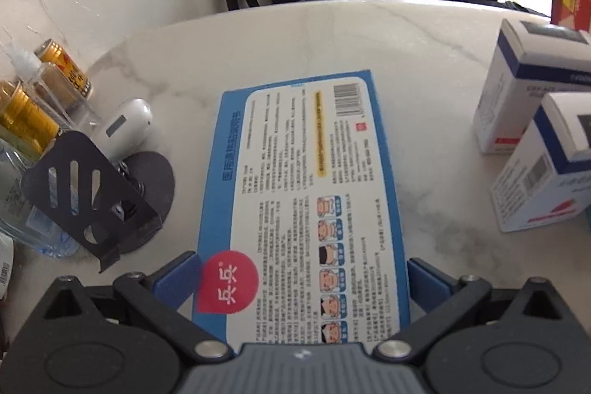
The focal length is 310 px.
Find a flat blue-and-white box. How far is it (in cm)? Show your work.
Pixel: (301, 203)
Endpoints: (202, 209), (398, 208)
Size in the image = sqrt((398 - 202)^2 + (209 - 208)^2) = 196 px
True size ≈ 9.8 cm
Depth = focal length * true size / size in the image = 310 * 9.8 / 196 = 15.5 cm
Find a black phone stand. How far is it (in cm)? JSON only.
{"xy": [91, 194], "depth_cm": 15.1}
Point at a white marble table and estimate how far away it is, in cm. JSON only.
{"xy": [427, 64], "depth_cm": 21.8}
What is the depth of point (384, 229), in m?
0.136
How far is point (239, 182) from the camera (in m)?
0.162
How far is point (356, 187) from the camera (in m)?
0.149
